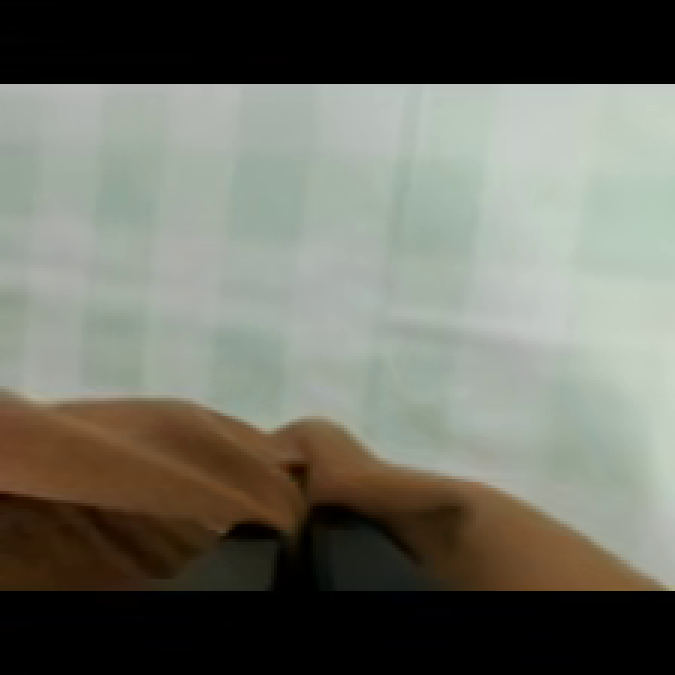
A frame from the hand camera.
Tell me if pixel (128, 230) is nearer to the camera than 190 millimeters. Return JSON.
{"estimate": false}
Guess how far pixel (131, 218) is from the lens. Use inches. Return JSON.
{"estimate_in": 14.3}
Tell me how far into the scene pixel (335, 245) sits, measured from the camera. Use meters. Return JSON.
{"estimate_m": 0.320}
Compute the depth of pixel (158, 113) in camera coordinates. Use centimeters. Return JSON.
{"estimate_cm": 35.4}
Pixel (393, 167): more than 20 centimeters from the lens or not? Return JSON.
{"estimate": true}
